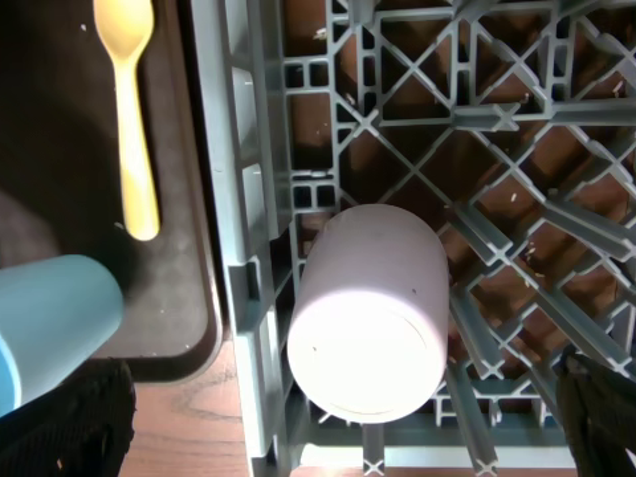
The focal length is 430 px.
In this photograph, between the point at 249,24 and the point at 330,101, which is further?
the point at 330,101

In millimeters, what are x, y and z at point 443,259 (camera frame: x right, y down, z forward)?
(59, 10, 200)

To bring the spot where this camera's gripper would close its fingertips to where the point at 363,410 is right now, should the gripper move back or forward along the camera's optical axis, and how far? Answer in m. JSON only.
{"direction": "forward", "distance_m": 0.060}

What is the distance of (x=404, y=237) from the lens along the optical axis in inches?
7.16

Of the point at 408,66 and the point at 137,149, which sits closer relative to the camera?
the point at 408,66

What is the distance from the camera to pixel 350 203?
9.86 inches

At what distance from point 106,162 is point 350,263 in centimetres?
18.8

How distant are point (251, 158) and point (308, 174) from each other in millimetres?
66

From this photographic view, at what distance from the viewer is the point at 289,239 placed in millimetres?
260

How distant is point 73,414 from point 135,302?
0.766ft

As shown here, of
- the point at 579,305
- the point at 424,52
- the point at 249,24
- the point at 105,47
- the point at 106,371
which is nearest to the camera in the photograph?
the point at 106,371

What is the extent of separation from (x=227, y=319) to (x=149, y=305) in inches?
2.18

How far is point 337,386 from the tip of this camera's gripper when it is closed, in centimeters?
6.2

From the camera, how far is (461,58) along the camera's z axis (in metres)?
0.224

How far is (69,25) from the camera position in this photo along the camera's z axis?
0.250m

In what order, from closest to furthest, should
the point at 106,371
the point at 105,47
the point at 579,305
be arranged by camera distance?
the point at 106,371
the point at 105,47
the point at 579,305

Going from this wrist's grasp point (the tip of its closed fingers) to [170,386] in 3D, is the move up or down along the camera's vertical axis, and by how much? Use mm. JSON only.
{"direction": "down", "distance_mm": 67}

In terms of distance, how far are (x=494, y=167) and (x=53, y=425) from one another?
0.235 meters

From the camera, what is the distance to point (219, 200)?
168 mm

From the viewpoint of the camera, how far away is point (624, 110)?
0.720 ft

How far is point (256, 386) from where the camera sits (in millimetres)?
190

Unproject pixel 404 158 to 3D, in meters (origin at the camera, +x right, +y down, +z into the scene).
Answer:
(0.048, -0.045, 0.237)

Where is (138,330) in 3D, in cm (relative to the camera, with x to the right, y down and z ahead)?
(-12.4, 6.4, 30.2)

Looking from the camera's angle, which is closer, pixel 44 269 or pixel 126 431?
pixel 126 431

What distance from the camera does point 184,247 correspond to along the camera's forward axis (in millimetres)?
278

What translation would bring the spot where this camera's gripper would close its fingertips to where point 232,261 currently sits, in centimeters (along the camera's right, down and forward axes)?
(-3.8, -2.5, 8.0)

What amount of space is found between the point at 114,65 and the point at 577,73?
254 millimetres
